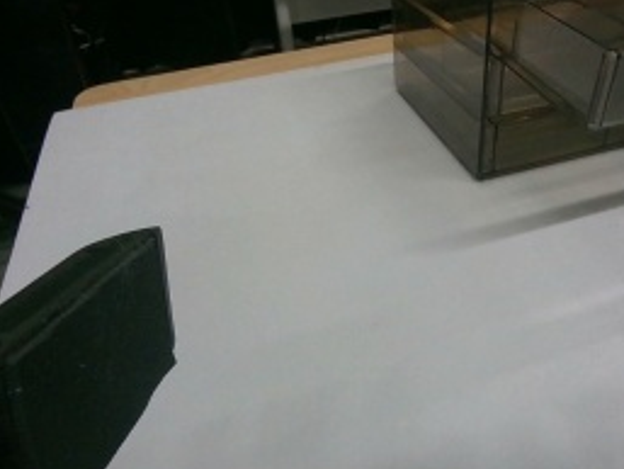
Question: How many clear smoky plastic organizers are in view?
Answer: There is one smoky plastic organizer.

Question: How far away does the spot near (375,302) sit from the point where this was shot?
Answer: Approximately 227 mm

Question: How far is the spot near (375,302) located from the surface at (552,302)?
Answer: Approximately 75 mm

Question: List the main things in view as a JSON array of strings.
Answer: ["table with a white top", "see-through smoky plastic box with a drawer", "dark gripper finger"]

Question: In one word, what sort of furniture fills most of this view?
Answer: Table

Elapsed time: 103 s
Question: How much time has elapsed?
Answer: The elapsed time is 103 seconds.

